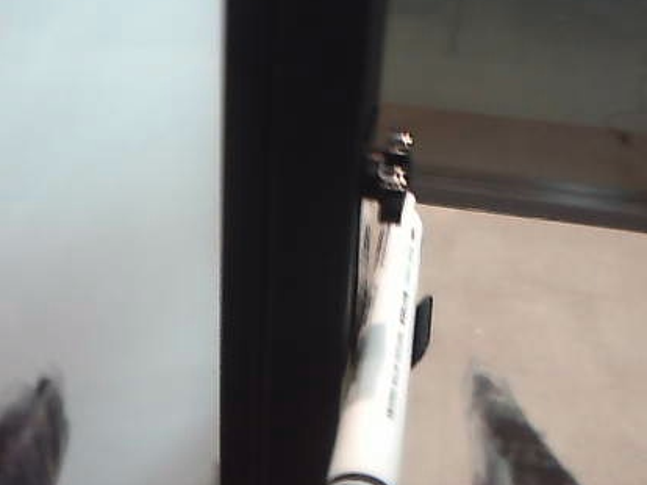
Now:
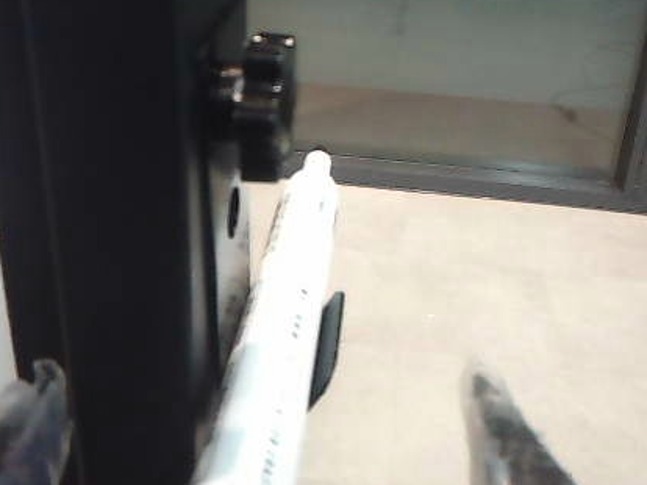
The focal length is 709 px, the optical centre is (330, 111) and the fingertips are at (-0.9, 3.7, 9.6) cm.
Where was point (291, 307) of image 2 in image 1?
[398, 303]
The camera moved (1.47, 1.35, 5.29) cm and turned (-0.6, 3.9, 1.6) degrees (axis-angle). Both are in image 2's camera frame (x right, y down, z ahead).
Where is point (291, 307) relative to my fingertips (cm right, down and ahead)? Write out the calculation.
Same point in image 1: (398, 303)
Lens distortion: small
Without the rotation = (398, 303) rotated by (0.6, -3.9, -1.6) degrees = (355, 293)
Parallax in x = 355 − 291 = 64 px
Pixels from centre = 355 − 330 = 25 px
Depth = (focal length × move right − pixels from centre × move ahead) ÷ parallax = (709 × 1.47 − 25 × 5.29) ÷ 64 = (1042.23 − 132.25) ÷ 64 = 909.98 ÷ 64 = 14.2 cm
Right of the camera = (x − centre x) × depth ÷ focal length = (291 − 330) × 14.2 ÷ 709 = -0.8 cm
Down from the camera = (y − centre y) × depth ÷ focal length = (307 − 111) × 14.2 ÷ 709 = 3.9 cm
From the fingertips = (right, down, depth) − fingertips = (-0.8, 3.9, 14.2) − (-0.9, 3.7, 9.6) = (0.1, 0.2, 4.6) cm
If I closed now, would that point be between the fingertips? no
